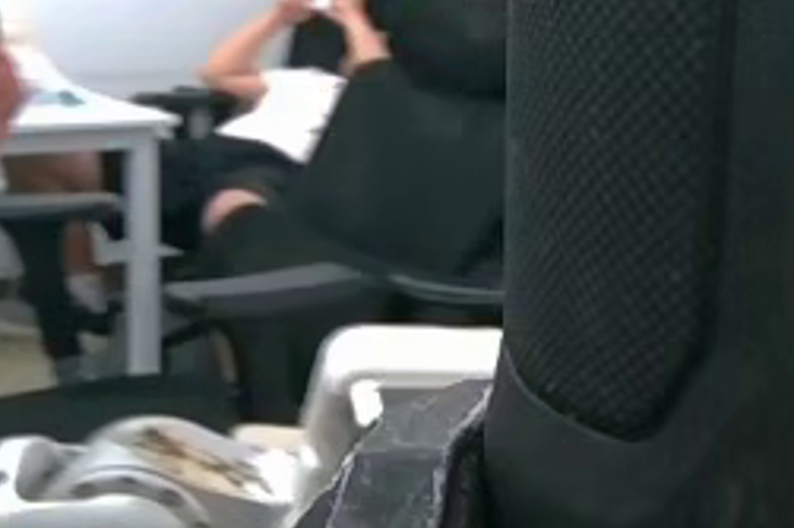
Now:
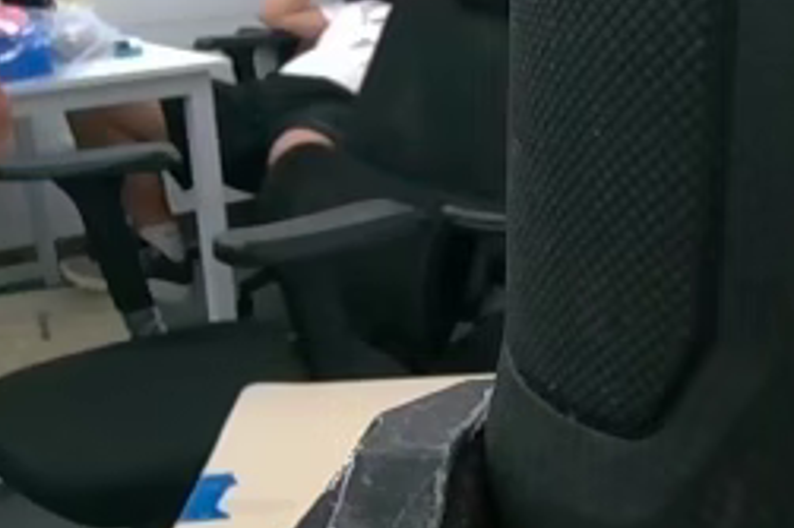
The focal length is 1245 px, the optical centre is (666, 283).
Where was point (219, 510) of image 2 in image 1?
out of view
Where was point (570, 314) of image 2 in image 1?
on the gripper
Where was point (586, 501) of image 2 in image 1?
on the gripper
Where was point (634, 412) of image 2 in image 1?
on the gripper
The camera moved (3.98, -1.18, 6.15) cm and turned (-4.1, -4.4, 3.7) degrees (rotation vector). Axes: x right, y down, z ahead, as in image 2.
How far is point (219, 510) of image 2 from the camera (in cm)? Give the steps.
Same point in image 1: out of view, so can't triangulate
Depth by eye ≈ 54.3 cm
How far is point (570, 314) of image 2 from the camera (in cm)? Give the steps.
Same point in image 1: it moves with the camera, so can't triangulate
Depth by eye ≈ 6.9 cm
